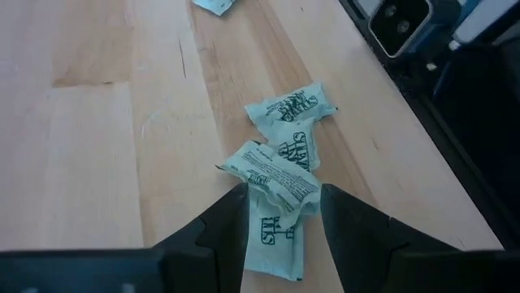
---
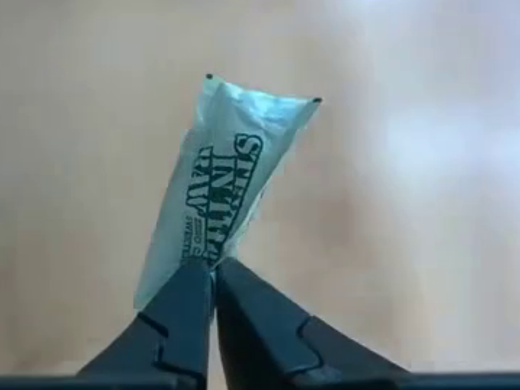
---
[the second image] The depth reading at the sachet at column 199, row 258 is 10 centimeters.
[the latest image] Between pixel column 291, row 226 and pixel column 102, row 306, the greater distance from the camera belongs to pixel column 291, row 226.
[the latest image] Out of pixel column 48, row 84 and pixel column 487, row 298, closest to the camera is pixel column 48, row 84.
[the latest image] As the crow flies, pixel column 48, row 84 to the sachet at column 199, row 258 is 8 centimeters.
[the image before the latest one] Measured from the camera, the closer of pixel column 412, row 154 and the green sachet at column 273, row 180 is the green sachet at column 273, row 180.
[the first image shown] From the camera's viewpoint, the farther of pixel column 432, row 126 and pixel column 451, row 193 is pixel column 432, row 126.
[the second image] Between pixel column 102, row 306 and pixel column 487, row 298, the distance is 17 centimeters.
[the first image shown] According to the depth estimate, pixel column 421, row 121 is 19 centimeters from the camera.
